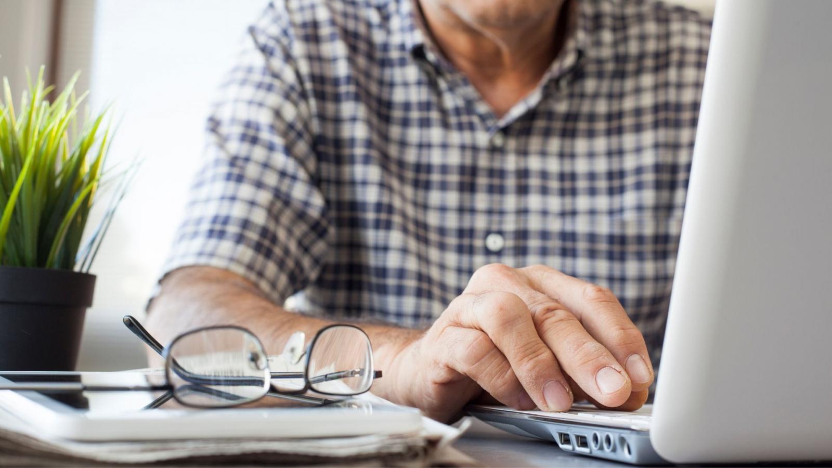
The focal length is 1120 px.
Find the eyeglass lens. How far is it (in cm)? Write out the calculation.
Position in the image: (217, 367)
Opposite edges: (166, 367), (268, 368)
Size in the image = sqrt((268 - 166)**2 + (368 - 367)**2) = 102 px
Physical size ~ 4.6 cm
Depth = focal length * physical size / size in the image = 1120 * 4.6 / 102 = 50.5 cm
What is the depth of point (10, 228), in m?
0.73
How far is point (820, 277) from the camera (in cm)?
46.6
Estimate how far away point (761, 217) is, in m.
0.46
